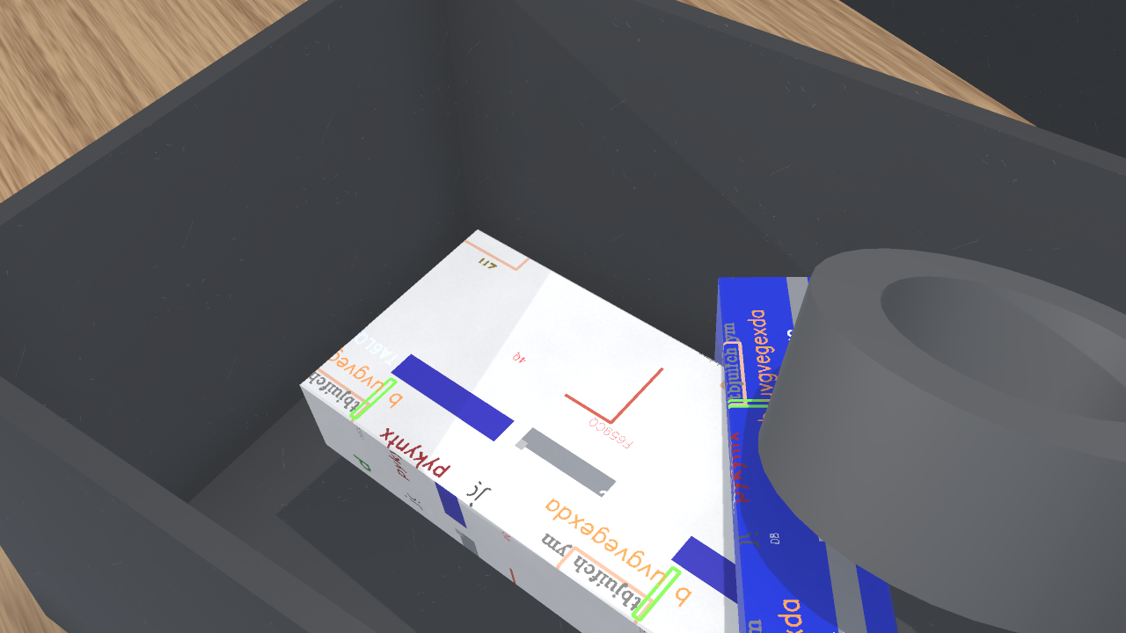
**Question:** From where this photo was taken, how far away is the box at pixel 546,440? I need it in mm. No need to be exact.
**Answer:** 379 mm

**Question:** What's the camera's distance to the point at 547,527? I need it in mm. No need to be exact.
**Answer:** 358 mm

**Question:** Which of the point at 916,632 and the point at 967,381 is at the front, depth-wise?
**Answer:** The point at 967,381

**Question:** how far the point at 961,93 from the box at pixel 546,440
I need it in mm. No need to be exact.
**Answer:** 407 mm

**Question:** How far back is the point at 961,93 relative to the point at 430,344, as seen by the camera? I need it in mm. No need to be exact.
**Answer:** 264 mm

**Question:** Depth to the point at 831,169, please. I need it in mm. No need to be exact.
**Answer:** 430 mm

